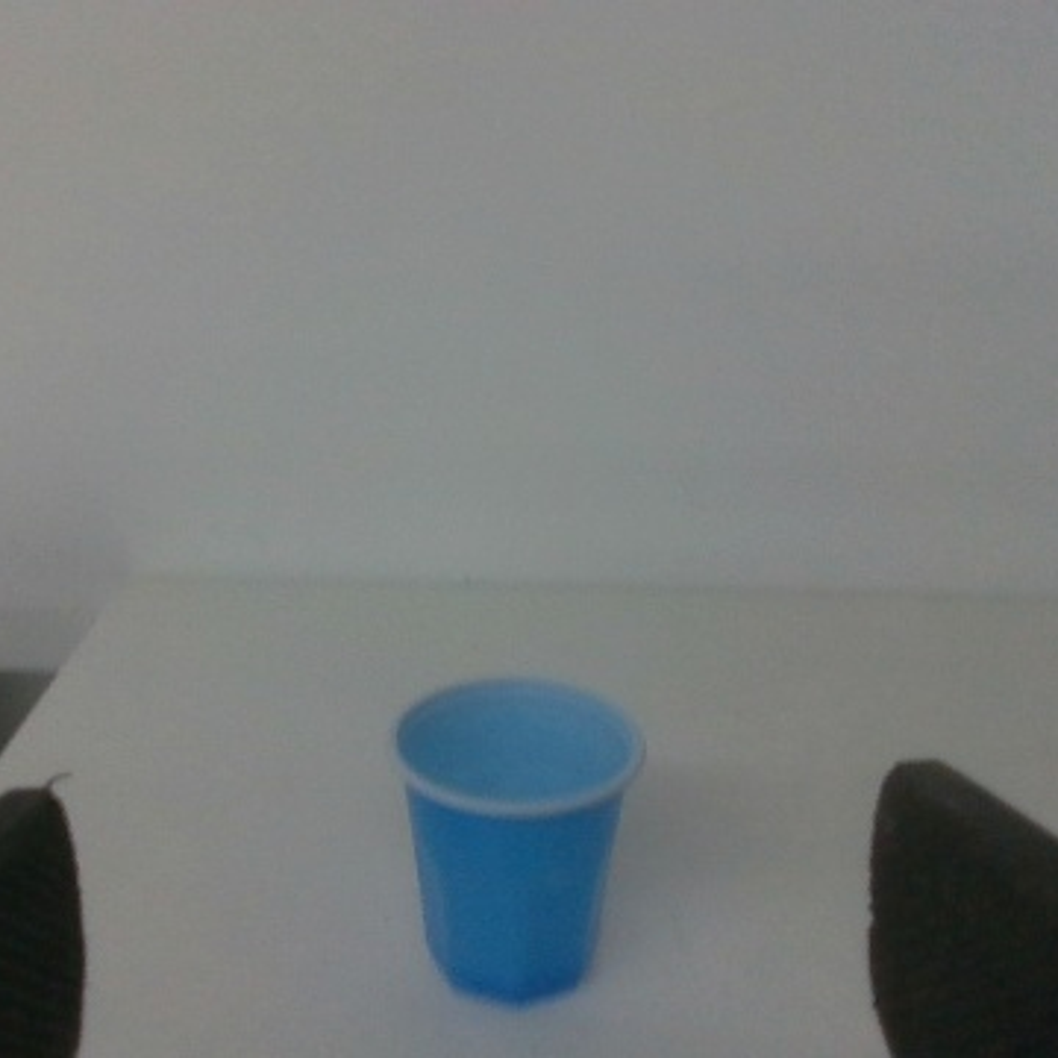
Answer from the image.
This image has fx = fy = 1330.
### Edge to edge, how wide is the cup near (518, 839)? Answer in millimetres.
57mm

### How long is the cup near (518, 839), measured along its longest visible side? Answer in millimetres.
93mm

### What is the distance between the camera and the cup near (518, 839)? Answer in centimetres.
35.2cm

